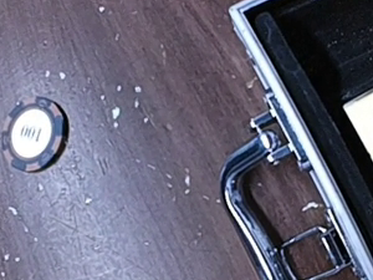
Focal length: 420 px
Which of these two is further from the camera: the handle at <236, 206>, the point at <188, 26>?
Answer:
the point at <188, 26>
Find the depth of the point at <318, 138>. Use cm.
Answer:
14.7 cm
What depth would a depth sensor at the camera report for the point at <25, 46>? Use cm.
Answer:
22.9 cm
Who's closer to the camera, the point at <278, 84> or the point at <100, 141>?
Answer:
the point at <278, 84>
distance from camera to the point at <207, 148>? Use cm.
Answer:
19.0 cm
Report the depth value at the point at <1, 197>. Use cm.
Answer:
21.2 cm
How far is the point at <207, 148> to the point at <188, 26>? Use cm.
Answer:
6.3 cm
